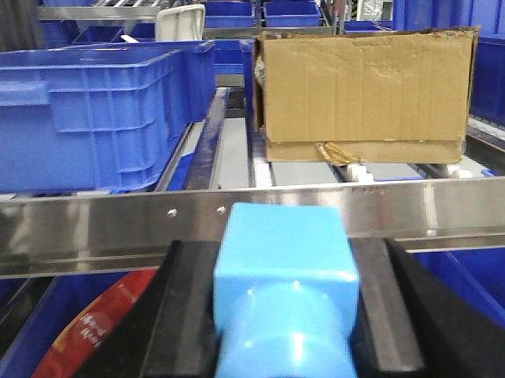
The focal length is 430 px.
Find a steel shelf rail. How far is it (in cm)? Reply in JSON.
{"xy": [457, 211], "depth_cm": 56.2}
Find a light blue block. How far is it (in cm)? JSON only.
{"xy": [283, 247], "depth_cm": 9.4}
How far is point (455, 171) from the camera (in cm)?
63.9
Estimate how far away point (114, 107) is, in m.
0.552
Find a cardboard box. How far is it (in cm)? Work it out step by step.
Location: (364, 92)
Endpoints: (255, 96), (470, 96)
Size in pixels = 470 - 255 = 215 px
True size ≈ 32.4 cm
Depth = focal length * true size / size in pixels = 430 * 32.4 / 215 = 64.8 cm
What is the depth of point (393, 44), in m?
0.618
